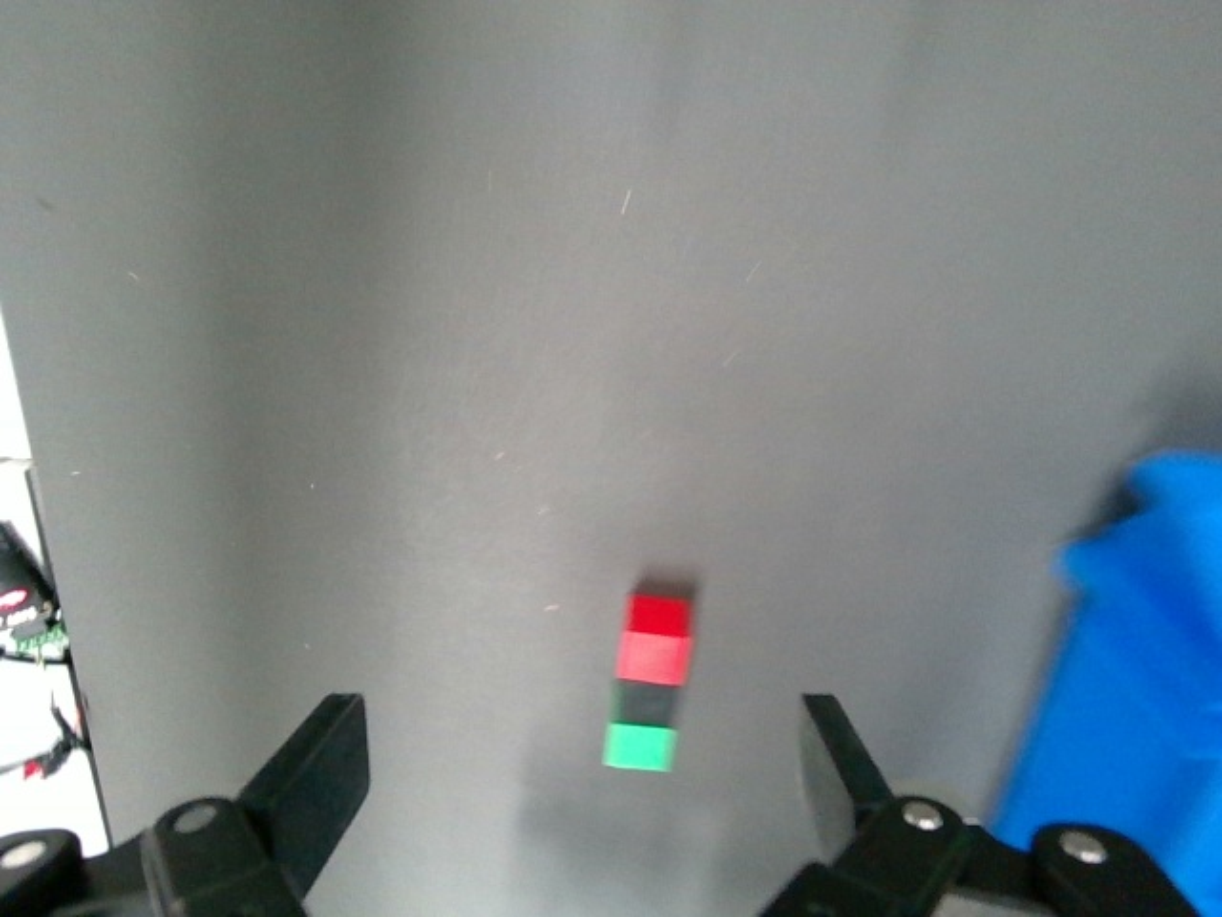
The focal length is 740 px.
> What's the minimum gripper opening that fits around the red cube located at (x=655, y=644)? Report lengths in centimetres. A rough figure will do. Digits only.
4
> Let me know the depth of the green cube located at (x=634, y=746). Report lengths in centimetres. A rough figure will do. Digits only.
44
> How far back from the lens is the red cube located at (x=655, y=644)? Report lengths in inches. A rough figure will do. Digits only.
16
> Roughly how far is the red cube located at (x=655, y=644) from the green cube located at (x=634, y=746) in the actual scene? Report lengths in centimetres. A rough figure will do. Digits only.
8
